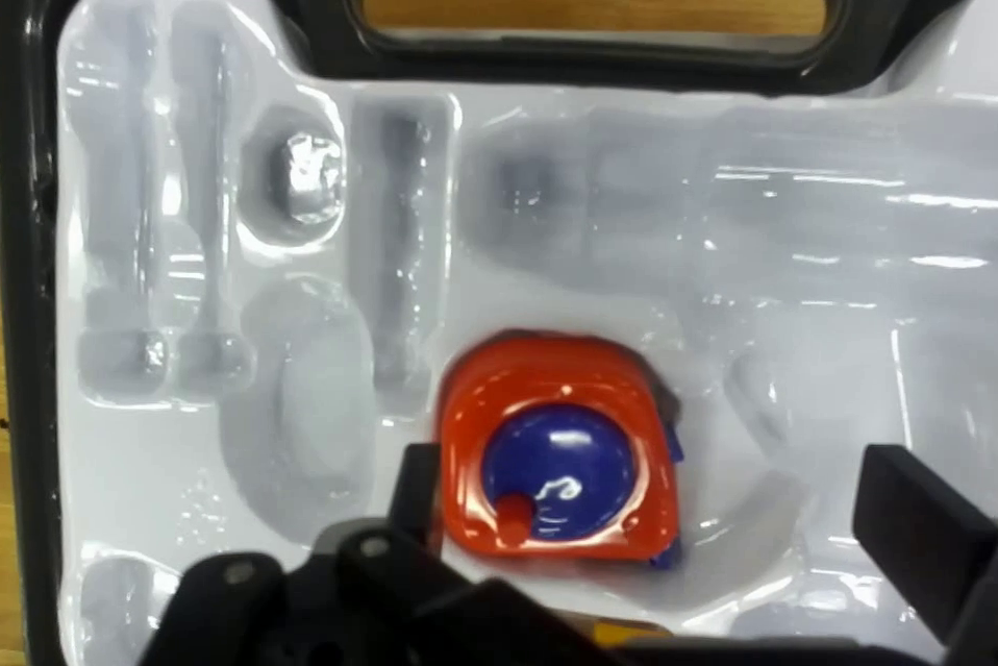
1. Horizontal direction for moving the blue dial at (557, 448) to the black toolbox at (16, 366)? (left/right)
left
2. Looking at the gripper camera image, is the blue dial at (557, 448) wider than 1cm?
Yes.
